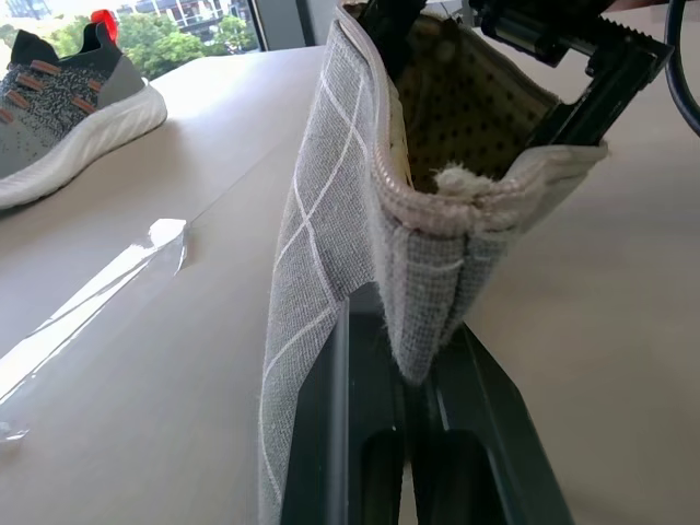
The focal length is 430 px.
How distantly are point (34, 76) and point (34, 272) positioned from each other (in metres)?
0.199

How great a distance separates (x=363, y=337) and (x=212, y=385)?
125 mm

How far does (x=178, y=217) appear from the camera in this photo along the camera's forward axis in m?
0.296

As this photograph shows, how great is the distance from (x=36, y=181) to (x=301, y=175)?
1.104ft

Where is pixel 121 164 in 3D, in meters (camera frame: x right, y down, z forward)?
(-0.213, -0.095, 0.405)

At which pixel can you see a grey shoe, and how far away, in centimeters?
[65, 109], 38.0 centimeters

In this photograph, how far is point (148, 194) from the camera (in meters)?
0.341

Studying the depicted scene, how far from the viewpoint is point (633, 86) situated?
108 millimetres

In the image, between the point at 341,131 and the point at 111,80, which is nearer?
the point at 341,131

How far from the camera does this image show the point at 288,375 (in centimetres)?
10.5

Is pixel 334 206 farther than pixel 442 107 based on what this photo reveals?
No

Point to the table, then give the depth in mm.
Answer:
[143,383], 182 mm

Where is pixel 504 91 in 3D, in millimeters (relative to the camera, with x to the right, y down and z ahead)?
(54, -60, 147)

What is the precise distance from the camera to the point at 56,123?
0.373m

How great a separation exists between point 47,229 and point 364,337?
0.347 meters

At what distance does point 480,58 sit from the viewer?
0.148 metres

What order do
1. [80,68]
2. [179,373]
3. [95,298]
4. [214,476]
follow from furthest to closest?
[80,68]
[95,298]
[179,373]
[214,476]

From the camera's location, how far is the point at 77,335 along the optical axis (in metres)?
0.217

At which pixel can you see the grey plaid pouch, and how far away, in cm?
(327, 219), 11.4 cm

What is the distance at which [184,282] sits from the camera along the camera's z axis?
0.234 metres
